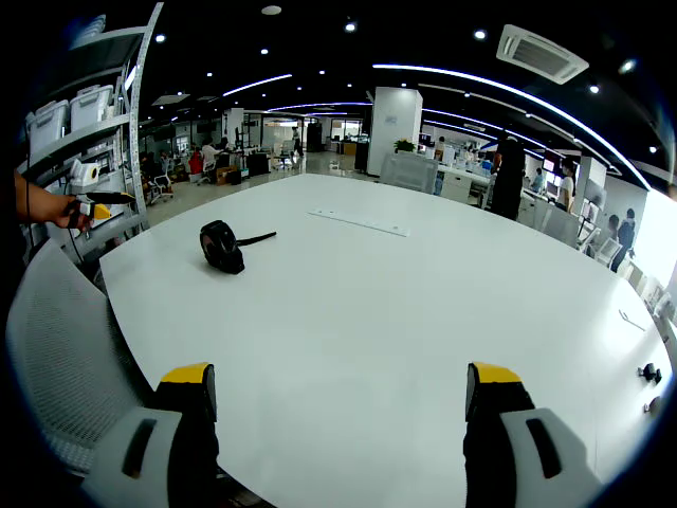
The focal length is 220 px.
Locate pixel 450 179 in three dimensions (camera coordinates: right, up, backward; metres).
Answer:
(1.480, 1.146, -2.668)

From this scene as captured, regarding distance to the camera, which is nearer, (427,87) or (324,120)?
(427,87)

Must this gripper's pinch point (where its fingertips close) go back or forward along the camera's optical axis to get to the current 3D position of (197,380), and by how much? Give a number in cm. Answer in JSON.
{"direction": "back", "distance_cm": 4.5}

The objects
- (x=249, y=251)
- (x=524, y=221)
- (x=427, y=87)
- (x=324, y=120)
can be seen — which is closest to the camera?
(x=249, y=251)

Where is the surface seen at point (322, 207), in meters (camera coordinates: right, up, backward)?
(-0.064, 0.178, -0.707)

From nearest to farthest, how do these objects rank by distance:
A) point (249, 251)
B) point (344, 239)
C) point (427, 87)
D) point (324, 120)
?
point (249, 251) → point (344, 239) → point (427, 87) → point (324, 120)

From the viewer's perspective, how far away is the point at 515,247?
589 millimetres

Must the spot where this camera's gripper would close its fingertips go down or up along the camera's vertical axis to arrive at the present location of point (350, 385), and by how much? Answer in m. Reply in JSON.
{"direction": "down", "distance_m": 0.072}

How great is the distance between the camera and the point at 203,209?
2.233 ft

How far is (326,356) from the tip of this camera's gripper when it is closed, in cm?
13.7

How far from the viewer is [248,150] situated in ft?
15.155

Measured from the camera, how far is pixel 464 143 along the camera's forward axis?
524.3 cm

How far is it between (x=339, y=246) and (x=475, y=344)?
0.334m

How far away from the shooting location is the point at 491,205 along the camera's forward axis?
8.039ft

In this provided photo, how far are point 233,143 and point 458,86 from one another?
579.6 cm

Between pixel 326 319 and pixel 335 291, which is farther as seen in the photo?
pixel 335 291

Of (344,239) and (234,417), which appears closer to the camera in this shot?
(234,417)

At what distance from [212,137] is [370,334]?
7489 millimetres

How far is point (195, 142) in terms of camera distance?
4951 millimetres

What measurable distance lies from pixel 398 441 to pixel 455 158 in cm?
603.7

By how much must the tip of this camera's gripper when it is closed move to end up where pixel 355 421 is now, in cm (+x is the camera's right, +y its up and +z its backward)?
(1.0, -9.5, -5.6)

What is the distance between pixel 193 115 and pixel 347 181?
6.990 metres

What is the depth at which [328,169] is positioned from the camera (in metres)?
4.931

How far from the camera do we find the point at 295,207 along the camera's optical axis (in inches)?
27.19

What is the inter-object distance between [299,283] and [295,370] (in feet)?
0.543

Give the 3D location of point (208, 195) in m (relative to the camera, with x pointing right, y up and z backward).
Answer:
(-2.411, 1.227, -3.414)

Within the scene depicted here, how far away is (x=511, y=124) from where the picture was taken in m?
3.884
